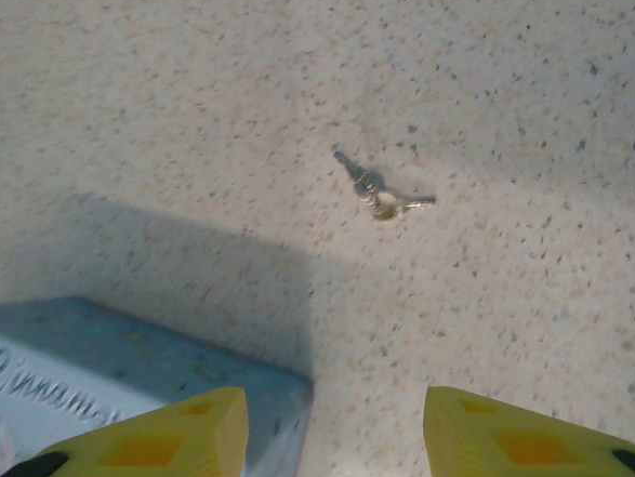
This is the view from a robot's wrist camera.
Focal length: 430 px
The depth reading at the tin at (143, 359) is 7 inches.
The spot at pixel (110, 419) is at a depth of 6 inches.
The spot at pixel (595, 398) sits 7 inches from the camera.
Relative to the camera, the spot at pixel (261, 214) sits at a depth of 9 inches.
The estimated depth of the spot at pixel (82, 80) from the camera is 10 inches.
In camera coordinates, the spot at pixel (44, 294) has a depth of 11 inches.
